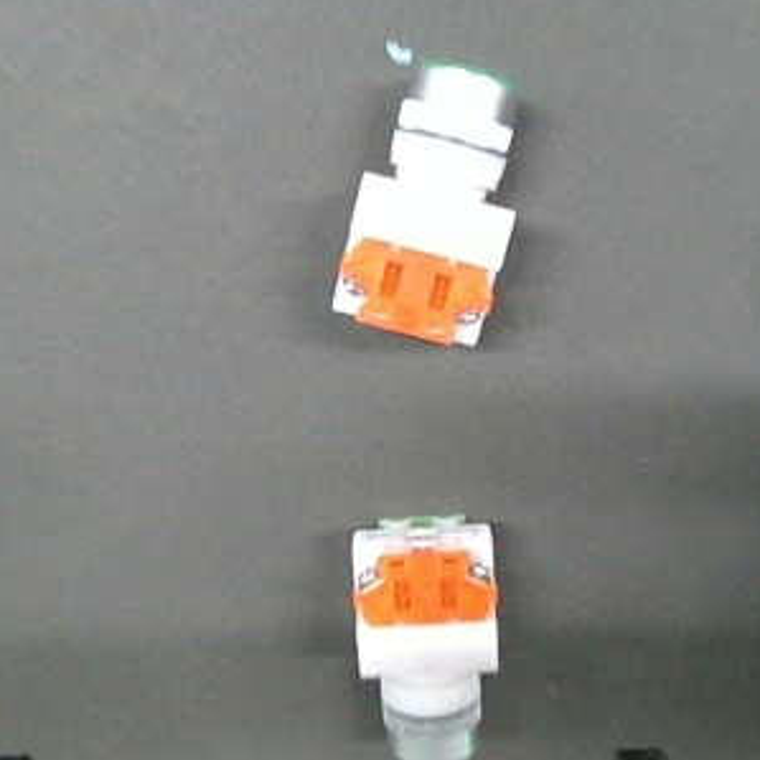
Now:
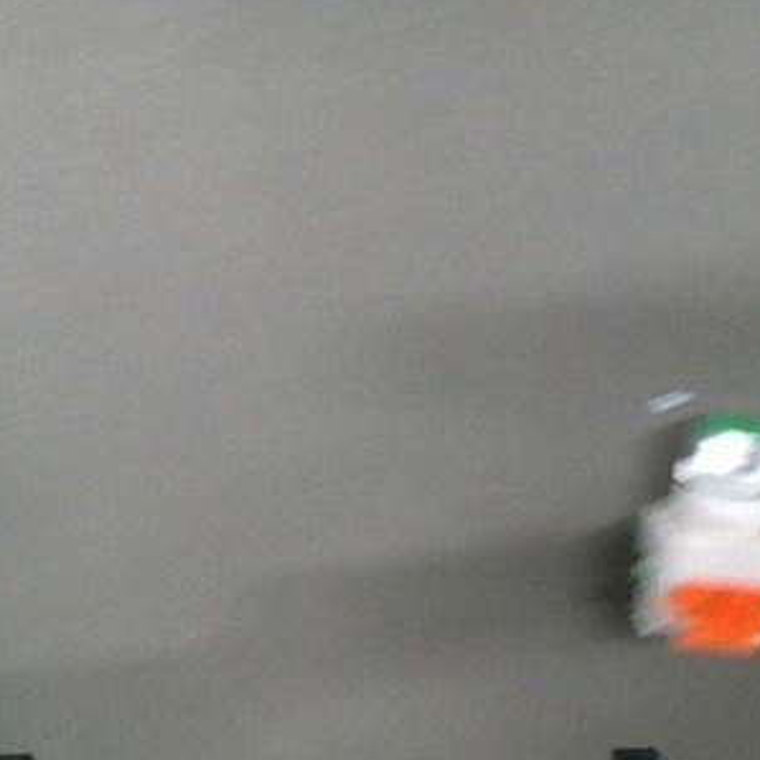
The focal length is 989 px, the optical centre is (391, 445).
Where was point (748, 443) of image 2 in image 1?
[468, 88]
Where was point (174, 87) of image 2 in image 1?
out of view
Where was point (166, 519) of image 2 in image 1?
out of view
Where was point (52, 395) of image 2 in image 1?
out of view
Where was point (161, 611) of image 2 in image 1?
out of view
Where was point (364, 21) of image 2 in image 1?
out of view
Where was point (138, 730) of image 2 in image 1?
out of view
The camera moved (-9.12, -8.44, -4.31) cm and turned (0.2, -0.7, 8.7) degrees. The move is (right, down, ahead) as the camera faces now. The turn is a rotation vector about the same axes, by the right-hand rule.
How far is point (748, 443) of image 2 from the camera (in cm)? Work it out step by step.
In image 1: (468, 88)
Lens distortion: small
Without the rotation = (468, 88) rotated by (-0.2, 0.7, -8.7) degrees = (425, 83)
Disparity in y = 83 − 443 = -360 px
Pixels from centre = 83 − 445 = -362 px
Depth = (focal length × move down − pixels from centre × move ahead) ÷ disparity = (989 × (-8.44) − (-362) × (-4.31)) ÷ (-360) = (-8347.16 − 1560.22) ÷ (-360) = -9907.38 ÷ (-360) = 27.5 cm
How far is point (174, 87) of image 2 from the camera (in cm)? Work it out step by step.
In image 1: out of view, so can't triangulate
Depth by eye ≈ 26.6 cm
